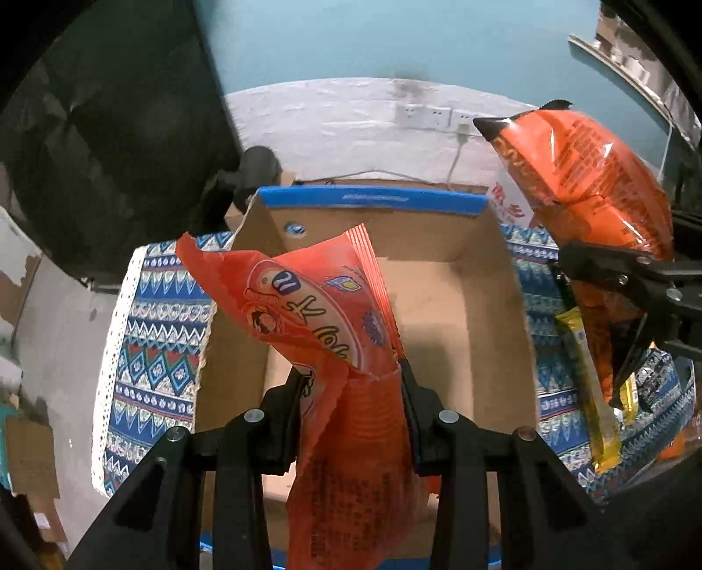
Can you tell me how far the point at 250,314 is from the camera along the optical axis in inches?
3.12

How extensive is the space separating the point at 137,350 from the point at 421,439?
376mm

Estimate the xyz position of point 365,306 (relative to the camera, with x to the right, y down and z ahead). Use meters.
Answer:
(0.006, 0.004, 0.094)

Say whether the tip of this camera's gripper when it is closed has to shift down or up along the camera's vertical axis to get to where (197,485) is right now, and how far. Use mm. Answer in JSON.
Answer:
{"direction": "down", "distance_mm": 21}

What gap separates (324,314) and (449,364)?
0.731 ft

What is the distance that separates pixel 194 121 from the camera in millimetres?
480

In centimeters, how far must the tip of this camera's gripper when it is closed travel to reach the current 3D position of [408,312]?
17.5

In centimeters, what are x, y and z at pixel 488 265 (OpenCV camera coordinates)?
(13.0, -2.8, 22.9)

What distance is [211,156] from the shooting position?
60.3cm

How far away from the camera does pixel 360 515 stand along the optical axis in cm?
6.7

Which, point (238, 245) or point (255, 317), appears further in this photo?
point (238, 245)

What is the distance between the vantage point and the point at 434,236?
277 mm

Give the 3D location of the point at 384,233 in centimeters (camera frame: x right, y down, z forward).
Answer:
(3.7, -6.6, 28.0)

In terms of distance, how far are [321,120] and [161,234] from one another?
0.557m

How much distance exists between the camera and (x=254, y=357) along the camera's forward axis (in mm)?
237

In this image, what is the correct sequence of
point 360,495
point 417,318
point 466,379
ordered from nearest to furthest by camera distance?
point 360,495
point 466,379
point 417,318

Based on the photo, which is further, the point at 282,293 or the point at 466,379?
the point at 466,379

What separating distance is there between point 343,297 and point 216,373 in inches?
5.43

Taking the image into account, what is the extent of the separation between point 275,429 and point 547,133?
0.165 meters

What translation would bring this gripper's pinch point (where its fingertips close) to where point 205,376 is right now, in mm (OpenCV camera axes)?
(-98, 21, 29)

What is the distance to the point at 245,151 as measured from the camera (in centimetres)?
73.8

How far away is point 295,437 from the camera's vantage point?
7.8 cm

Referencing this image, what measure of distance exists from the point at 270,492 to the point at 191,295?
261mm

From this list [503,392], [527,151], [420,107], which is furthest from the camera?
[420,107]

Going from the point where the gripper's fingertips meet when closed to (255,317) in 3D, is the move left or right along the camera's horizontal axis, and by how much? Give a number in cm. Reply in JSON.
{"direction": "left", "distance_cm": 2.9}

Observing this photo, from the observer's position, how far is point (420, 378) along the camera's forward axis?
0.260 meters

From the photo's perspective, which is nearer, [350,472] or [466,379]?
[350,472]
